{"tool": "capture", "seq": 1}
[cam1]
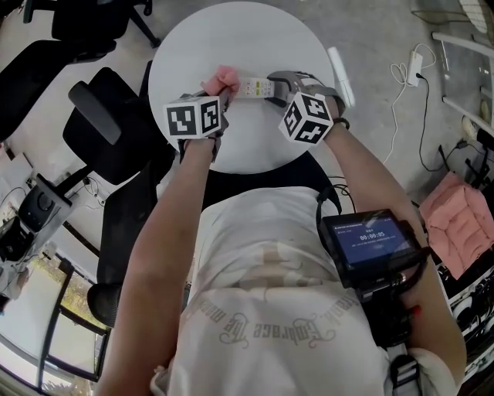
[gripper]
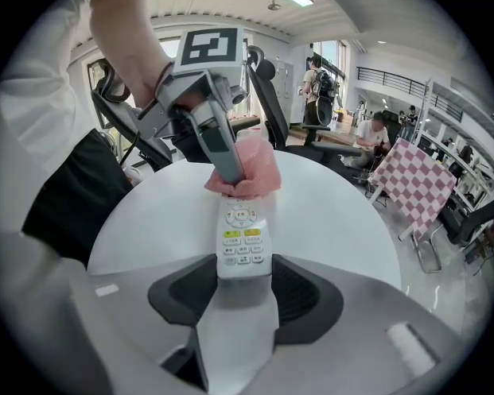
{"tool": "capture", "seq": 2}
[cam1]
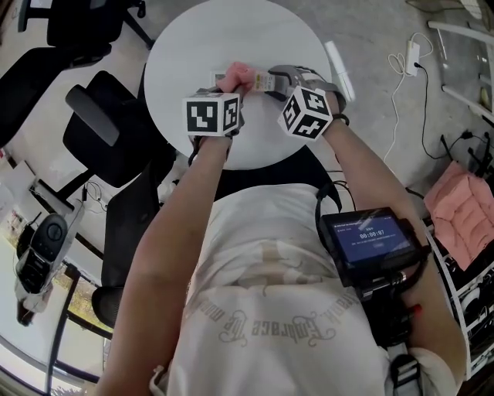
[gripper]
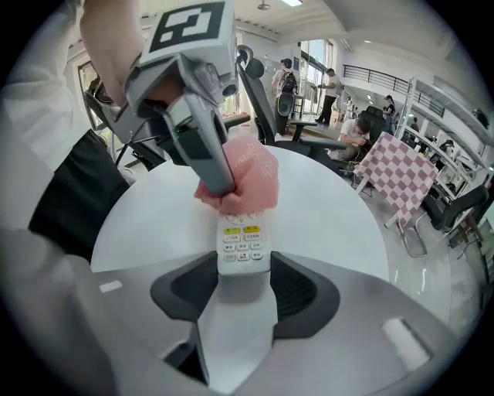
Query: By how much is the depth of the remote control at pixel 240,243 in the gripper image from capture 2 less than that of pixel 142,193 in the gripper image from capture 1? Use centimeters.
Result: 10.9 cm
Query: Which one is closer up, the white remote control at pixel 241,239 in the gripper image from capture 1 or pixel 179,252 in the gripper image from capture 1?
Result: the white remote control at pixel 241,239 in the gripper image from capture 1
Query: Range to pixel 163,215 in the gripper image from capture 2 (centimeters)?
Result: about 16.0 cm
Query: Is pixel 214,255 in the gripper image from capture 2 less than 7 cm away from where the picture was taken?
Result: no
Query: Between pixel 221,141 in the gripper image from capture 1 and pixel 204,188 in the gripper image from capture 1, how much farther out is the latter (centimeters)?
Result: about 9.6 cm
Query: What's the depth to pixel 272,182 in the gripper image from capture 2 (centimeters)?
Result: about 11.7 cm
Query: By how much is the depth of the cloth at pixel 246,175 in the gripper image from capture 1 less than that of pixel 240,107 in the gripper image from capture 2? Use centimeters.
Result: 260.9 cm
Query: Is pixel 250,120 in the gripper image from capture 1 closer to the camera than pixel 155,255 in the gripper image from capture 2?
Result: no
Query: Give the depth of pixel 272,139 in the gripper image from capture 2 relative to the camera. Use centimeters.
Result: about 61.7 cm
